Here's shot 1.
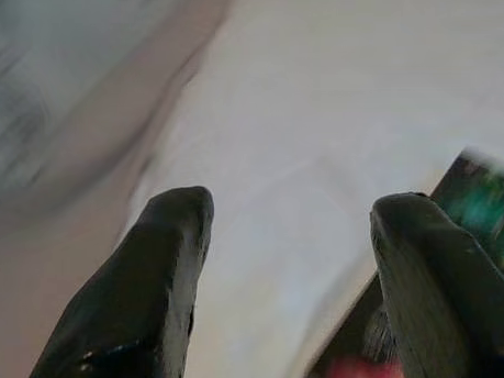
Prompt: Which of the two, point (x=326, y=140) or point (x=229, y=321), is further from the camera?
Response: Point (x=326, y=140).

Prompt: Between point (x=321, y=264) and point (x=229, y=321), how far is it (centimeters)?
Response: Around 6.7 centimetres.

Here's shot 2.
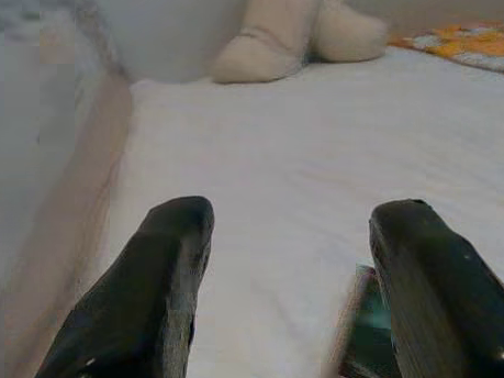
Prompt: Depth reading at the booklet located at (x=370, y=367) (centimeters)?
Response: Around 32.3 centimetres.

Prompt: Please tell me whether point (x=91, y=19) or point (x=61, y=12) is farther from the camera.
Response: Point (x=91, y=19).

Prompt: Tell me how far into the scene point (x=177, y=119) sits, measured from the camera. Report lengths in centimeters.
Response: Around 90.9 centimetres.

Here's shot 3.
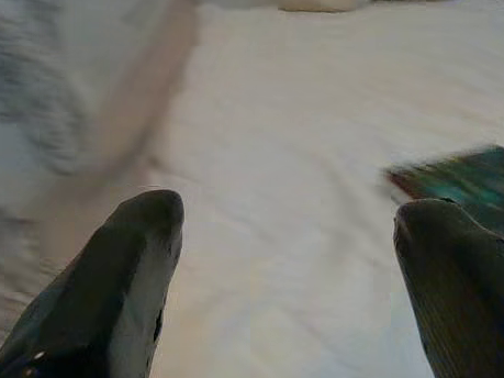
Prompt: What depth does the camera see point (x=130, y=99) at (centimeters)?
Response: Around 55.7 centimetres.

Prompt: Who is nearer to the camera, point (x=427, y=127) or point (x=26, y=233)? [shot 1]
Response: Point (x=26, y=233).

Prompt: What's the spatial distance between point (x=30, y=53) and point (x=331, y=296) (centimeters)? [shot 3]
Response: Around 28.2 centimetres.

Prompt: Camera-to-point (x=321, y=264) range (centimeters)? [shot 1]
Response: Around 27.6 centimetres.

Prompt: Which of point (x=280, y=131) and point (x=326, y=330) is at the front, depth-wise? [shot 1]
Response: Point (x=326, y=330).

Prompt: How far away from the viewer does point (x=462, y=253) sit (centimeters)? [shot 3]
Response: Around 7.4 centimetres.

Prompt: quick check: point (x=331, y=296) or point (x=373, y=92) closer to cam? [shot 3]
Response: Point (x=331, y=296).

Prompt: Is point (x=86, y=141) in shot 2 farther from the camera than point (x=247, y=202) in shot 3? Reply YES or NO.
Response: YES.

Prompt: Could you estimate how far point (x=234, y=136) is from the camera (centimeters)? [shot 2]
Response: Around 79.9 centimetres.

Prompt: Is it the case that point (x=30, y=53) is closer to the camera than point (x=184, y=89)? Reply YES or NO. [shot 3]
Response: YES.

